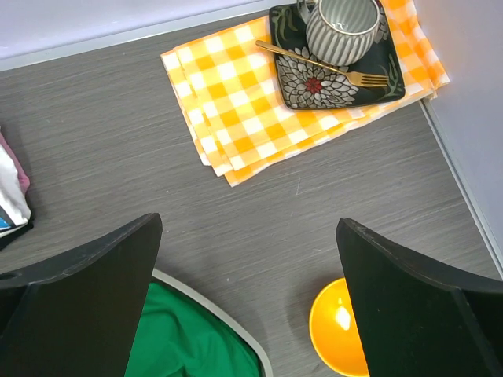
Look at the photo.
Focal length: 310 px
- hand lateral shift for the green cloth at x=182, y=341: 0.08 m left
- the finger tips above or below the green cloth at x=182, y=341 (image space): above
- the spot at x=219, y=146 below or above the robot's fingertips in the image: above
